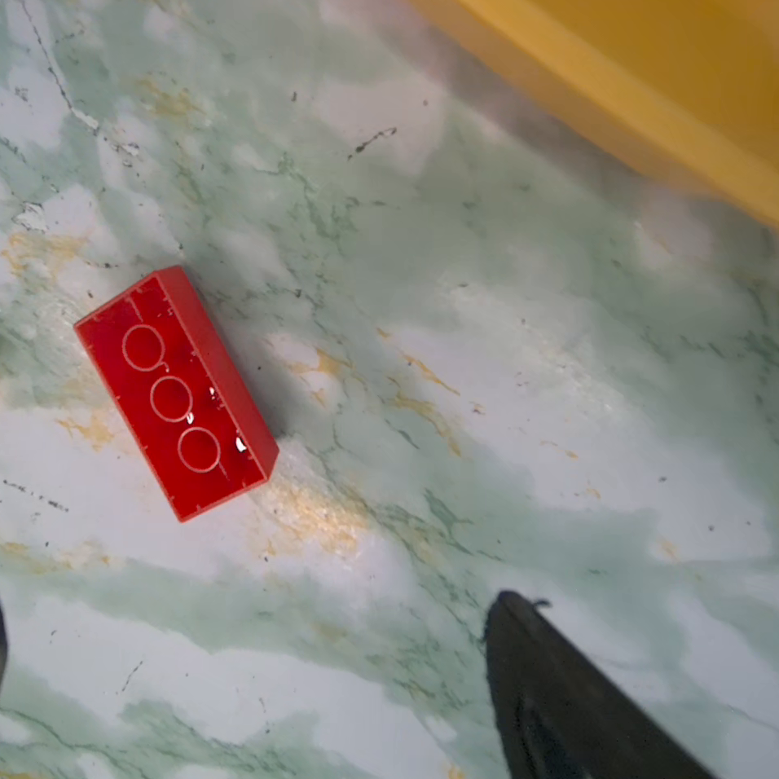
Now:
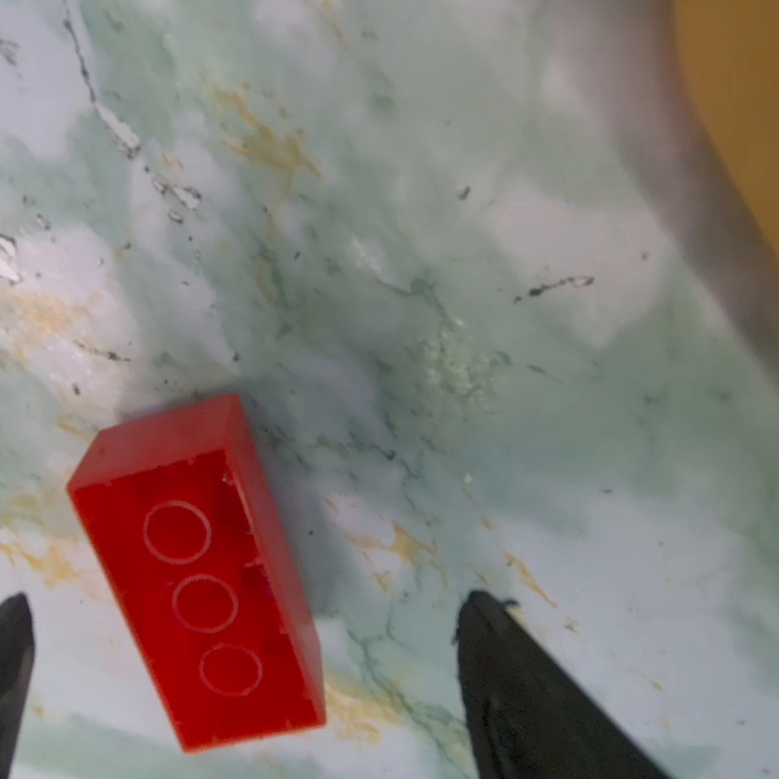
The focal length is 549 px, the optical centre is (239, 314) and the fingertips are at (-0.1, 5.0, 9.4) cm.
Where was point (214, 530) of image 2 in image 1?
[165, 340]
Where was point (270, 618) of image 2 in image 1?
[212, 398]
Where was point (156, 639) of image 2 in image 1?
[146, 432]
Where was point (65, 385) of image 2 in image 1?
[83, 293]
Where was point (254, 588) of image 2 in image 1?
[198, 378]
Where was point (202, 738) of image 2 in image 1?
[190, 508]
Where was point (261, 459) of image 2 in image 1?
[207, 310]
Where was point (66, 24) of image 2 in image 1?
[49, 70]
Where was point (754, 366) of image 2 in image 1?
[538, 158]
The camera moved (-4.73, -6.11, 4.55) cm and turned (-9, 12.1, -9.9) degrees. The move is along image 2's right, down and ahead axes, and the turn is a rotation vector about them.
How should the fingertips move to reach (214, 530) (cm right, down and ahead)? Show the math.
Same point in image 1: (165, 340)
Lens distortion: small
Corrected for the turn = (165, 340) rotated by (9, -12.1, 9.9) degrees = (45, 228)
Shift in y = 228 − 530 = -302 px
Pixels from centre = 228 − 314 = -86 px
Depth = (focal length × move down − pixels from centre × move ahead) / shift = (549 × (-6.11) − (-86) × 4.55) / (-302) = (-3354.39 − (-391.3)) / (-302) = -2963.09 / (-302) = 9.8 cm
Right of the camera ≈ -0.5 cm
Down from the camera ≈ 3.6 cm
Offset = (right, down, depth) − fingertips = (-0.5, 3.6, 9.8) − (-0.1, 5.0, 9.4) = (-0.4, -1.4, 0.4) cm
Would closing now pinch that exact spot? maybe
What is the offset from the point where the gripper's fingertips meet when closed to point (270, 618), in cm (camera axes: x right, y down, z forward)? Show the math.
Same point in image 1: (212, 398)
Lens distortion: small
Corrected for the turn = (212, 398) rotated by (9, -12.1, 9.9) degrees = (87, 296)
Shift in y = 296 − 618 = -322 px
Pixels from centre = 296 − 314 = -18 px
Depth = (focal length × move down − pixels from centre × move ahead) / shift = (549 × (-6.11) − (-18) × 4.55) / (-322) = (-3354.39 − (-81.9)) / (-322) = -3272.49 / (-322) = 10.2 cm
Right of the camera ≈ 0.5 cm
Down from the camera ≈ 5.3 cm
Offset = (right, down, depth) − fingertips = (0.5, 5.3, 10.2) − (-0.1, 5.0, 9.4) = (0.6, 0.3, 0.8) cm
Would closing now pinch that exact spot? maybe
